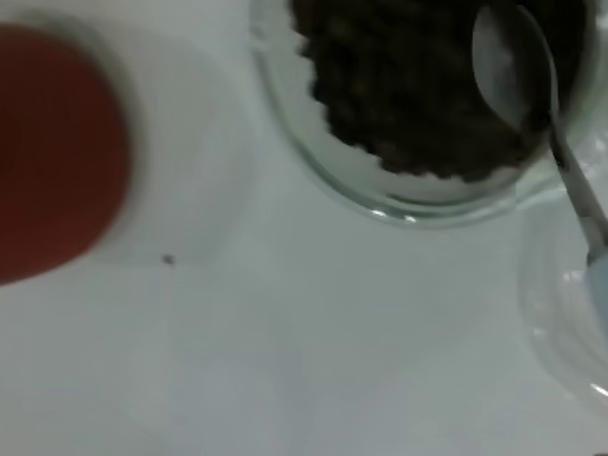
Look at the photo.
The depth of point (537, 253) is 11.9 inches.
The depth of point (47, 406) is 17.6 inches.
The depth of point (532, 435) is 12.6 inches.
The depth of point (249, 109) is 13.6 inches.
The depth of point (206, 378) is 15.3 inches.
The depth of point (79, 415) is 17.1 inches.
